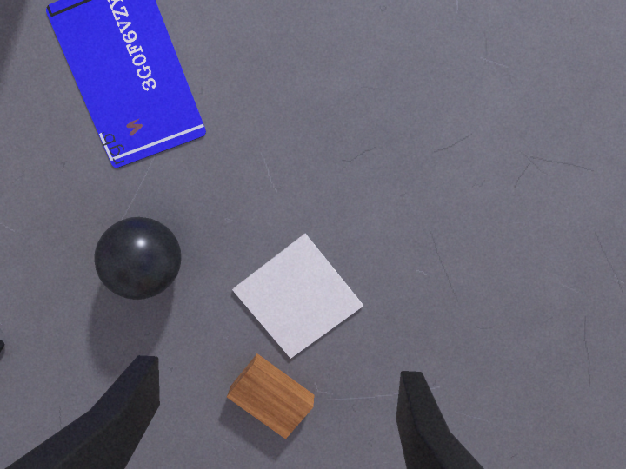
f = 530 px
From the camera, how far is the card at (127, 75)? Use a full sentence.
Measured from the camera, the card at (127, 75) is 26.8cm away.
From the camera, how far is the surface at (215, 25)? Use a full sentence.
Measured from the camera, the surface at (215, 25) is 26.2cm away.
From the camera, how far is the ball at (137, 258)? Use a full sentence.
Measured from the camera, the ball at (137, 258) is 24.7cm away.
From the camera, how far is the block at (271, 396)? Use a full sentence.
Measured from the camera, the block at (271, 396) is 28.9cm away.
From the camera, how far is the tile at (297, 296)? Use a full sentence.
Measured from the camera, the tile at (297, 296) is 28.8cm away.
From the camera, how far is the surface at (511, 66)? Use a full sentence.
Measured from the camera, the surface at (511, 66) is 26.0cm away.
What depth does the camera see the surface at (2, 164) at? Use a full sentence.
Along the camera's viewing axis, the surface at (2, 164) is 28.2cm out.
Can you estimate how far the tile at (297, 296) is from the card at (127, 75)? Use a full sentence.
Measured point to point, the card at (127, 75) and the tile at (297, 296) are 14.5cm apart.
